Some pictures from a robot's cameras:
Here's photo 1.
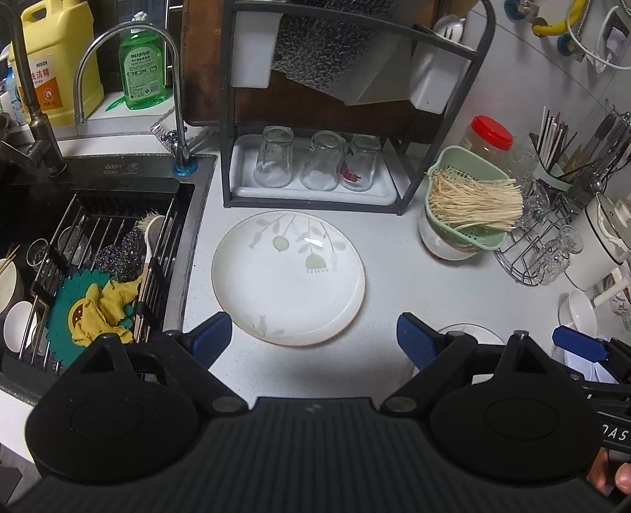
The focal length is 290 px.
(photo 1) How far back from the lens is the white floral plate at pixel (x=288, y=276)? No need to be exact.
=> The white floral plate at pixel (x=288, y=276) sits about 38 cm away.
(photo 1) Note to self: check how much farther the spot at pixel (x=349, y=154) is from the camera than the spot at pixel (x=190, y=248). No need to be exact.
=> Just about 8 cm.
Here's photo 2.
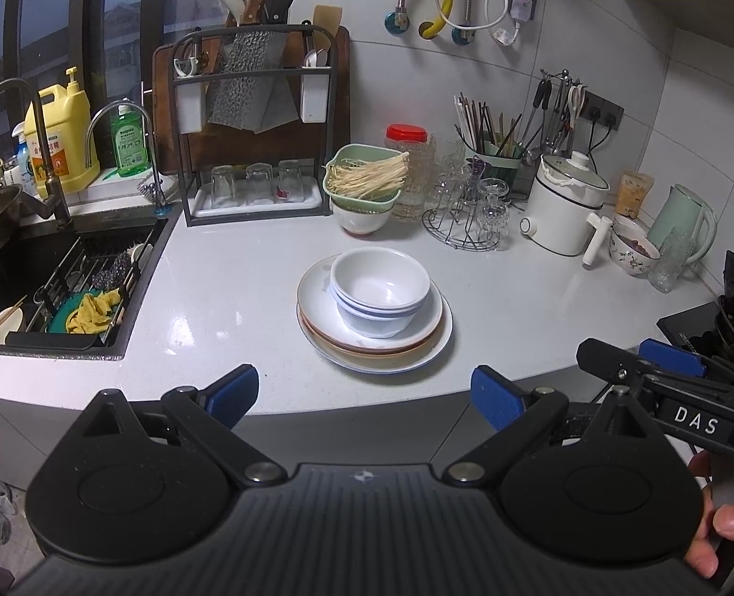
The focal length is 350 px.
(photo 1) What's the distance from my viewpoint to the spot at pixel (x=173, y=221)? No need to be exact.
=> Estimated at 42 cm.
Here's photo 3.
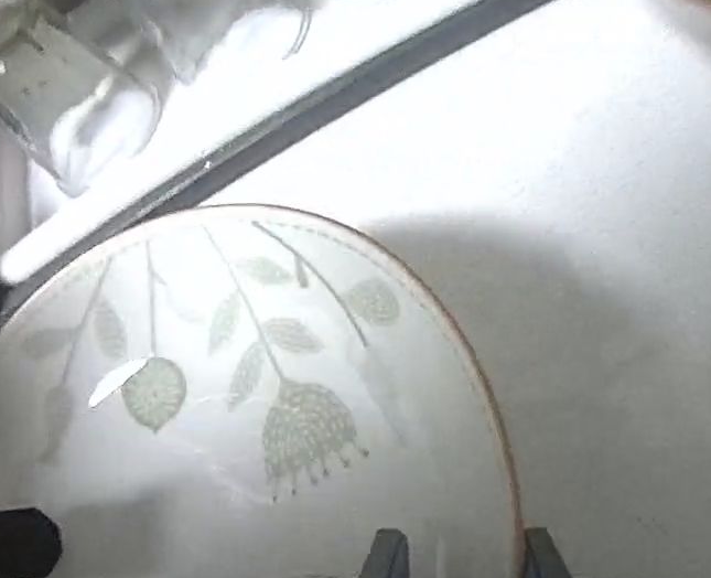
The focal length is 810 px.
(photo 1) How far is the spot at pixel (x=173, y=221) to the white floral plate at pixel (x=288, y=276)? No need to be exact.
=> They're about 20 cm apart.
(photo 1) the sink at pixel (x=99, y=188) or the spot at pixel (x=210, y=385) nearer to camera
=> The spot at pixel (x=210, y=385) is closest.
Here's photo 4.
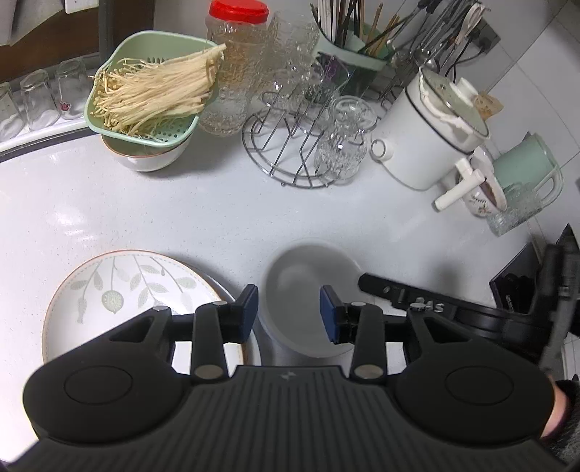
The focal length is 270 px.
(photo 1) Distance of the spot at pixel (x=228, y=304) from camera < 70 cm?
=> Yes.
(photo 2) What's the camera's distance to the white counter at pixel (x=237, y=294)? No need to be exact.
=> Depth: 49 cm.
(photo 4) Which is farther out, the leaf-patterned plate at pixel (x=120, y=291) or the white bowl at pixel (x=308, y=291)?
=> The white bowl sits farther back.
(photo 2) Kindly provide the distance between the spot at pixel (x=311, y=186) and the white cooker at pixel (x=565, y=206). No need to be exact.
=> It comes to 55 cm.
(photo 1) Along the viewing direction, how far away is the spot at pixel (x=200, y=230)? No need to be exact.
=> Roughly 40 cm.
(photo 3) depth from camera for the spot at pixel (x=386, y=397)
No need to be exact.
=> Approximately 17 cm.
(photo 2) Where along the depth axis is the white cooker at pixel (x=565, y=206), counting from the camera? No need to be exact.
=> 62 cm or so.
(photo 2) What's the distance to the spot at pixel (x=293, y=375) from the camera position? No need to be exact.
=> 40 cm or so.
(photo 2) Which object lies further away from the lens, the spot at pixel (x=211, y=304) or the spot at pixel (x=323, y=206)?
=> The spot at pixel (x=323, y=206) is more distant.
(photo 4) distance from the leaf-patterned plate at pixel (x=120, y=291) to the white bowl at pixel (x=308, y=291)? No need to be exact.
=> The distance is about 21 cm.
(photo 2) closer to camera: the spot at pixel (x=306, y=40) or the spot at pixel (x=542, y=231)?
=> The spot at pixel (x=306, y=40) is closer.
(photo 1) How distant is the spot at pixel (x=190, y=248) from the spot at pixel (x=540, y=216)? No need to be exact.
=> roughly 60 cm
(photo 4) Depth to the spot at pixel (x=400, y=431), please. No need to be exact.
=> Depth: 4 cm.
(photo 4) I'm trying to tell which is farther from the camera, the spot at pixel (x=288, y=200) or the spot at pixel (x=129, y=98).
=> The more distant is the spot at pixel (x=288, y=200).
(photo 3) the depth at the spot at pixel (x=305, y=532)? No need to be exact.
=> Its depth is about 18 cm.
